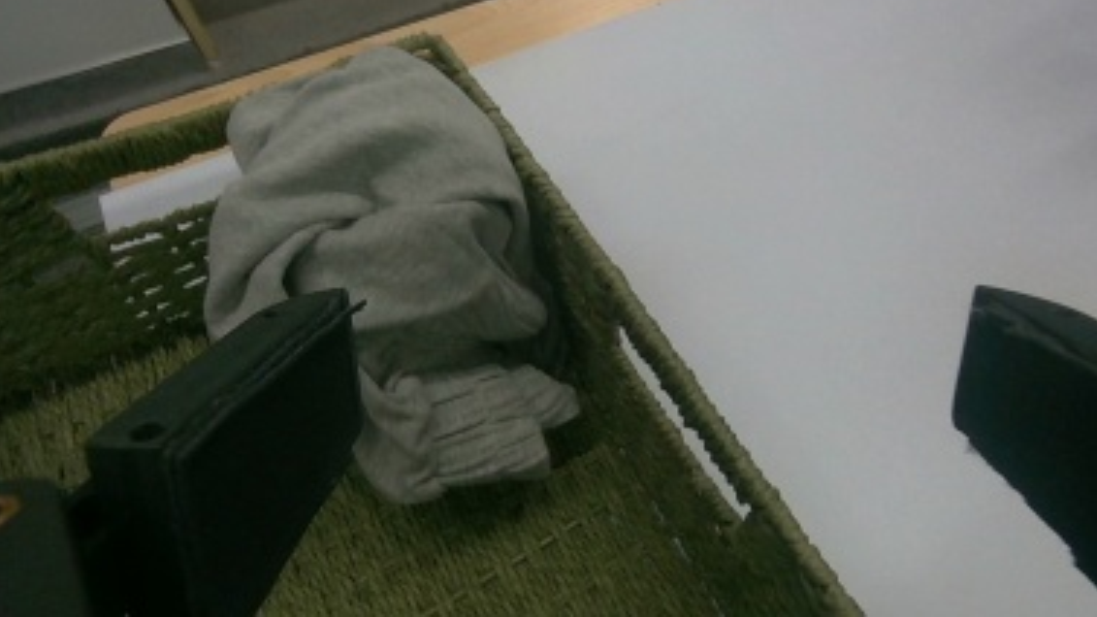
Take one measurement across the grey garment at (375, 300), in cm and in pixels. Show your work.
Actual span ~ 15.4 cm
Edges: (317, 77), (428, 500)
Span in pixels = sqrt((428 - 317)**2 + (500 - 77)**2) = 437 px
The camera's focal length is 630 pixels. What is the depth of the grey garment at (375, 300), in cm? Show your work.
Distance = focal length * actual span / span in pixels = 630 * 15.4 / 437 = 22.2 cm
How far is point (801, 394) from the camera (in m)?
0.32
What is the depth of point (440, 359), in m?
0.24
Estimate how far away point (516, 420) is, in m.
0.24
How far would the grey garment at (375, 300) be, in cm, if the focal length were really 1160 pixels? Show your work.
Distance = focal length * actual span / span in pixels = 1160 * 15.4 / 437 = 40.9 cm
